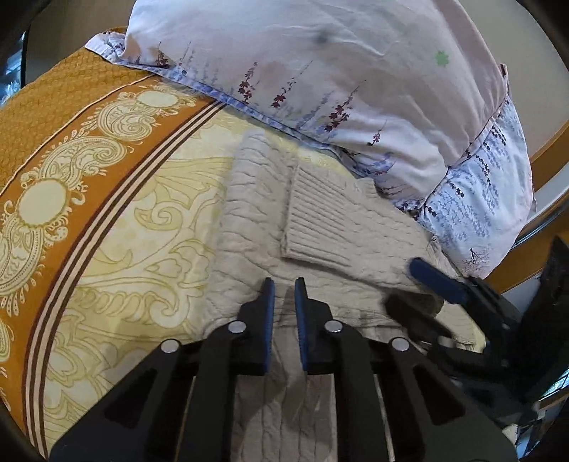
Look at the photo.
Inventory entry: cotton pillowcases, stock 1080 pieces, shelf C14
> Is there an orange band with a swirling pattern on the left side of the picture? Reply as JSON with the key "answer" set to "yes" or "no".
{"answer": "yes"}
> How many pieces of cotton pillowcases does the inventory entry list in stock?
1080 pieces
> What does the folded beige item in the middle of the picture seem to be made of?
Fabric
> Depth to the bed cover at (124, 231), please. Round it. Spell it out.
ten centimetres
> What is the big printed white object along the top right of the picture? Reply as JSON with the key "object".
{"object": "pillow"}
